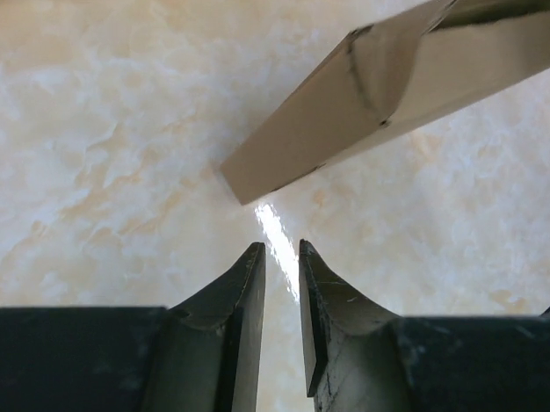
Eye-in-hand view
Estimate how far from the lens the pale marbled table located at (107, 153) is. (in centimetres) 23
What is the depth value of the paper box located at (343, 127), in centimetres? 13
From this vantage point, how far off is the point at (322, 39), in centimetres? 30
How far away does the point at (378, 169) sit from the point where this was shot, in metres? 0.30
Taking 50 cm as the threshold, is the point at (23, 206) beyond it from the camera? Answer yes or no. No.
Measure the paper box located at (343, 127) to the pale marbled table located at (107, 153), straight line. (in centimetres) 17
